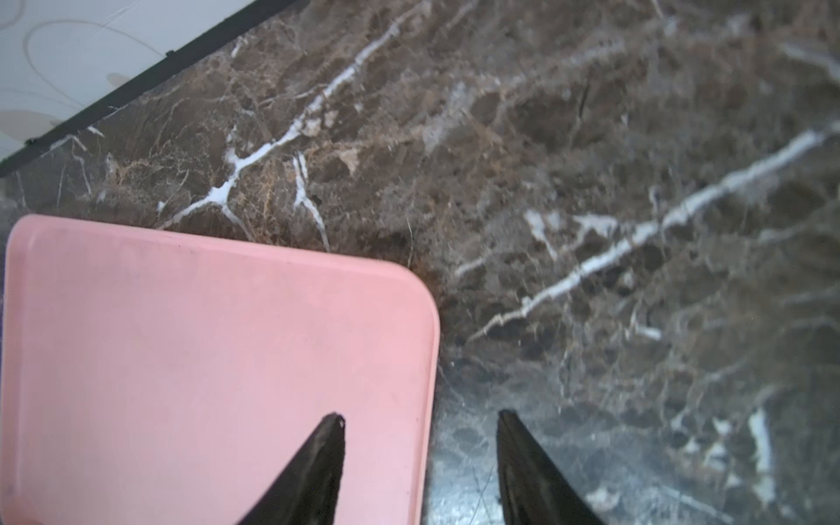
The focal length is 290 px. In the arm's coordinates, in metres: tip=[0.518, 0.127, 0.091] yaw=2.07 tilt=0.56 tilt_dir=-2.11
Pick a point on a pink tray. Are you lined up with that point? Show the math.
Pink tray: pixel (185, 348)
Spot straight below the gripper: (456, 355)
Error right in the image ~ -0.200 m
Error up in the image ~ -0.011 m (measured parallel to the ground, though from here the point appears above the landing spot)
Image right, in the arm's axes = (cos(yaw), sin(yaw)) = (cos(2.07), sin(2.07)) = (-0.479, 0.878)
Image up, in the arm's axes = (-sin(yaw), cos(yaw)) = (-0.878, -0.479)
Move = error right * image right + error up * image up = -0.200 * (-0.479, 0.878) + (-0.011) * (-0.878, -0.479) = (0.105, -0.170) m
New position = tip + move = (0.518, 0.127) + (0.105, -0.170) = (0.623, -0.043) m
Distance to move = sqrt(0.105**2 + (-0.170)**2) = 0.200 m
Lined up (within 0.02 m)? 0.200 >= 0.02, so no
